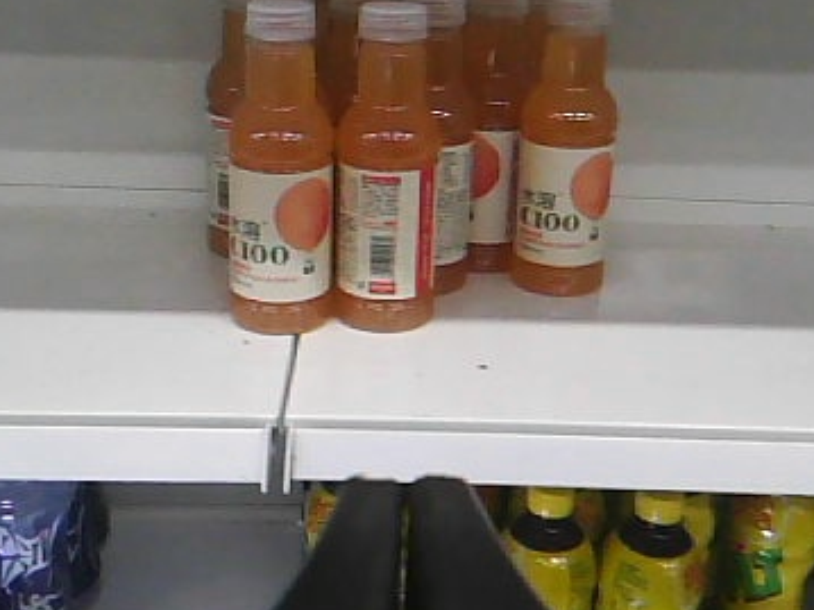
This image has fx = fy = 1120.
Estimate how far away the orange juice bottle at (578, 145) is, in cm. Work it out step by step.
Real size ~ 5.8 cm
Edges: (521, 140), (612, 148)
Size in pixels = sqrt((612 - 521)**2 + (148 - 140)**2) = 91 px
Distance = focal length * real size / size in pixels = 1120 * 5.8 / 91 = 71.4 cm
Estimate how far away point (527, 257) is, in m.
0.76
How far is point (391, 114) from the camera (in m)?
0.65
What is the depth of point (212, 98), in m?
0.77
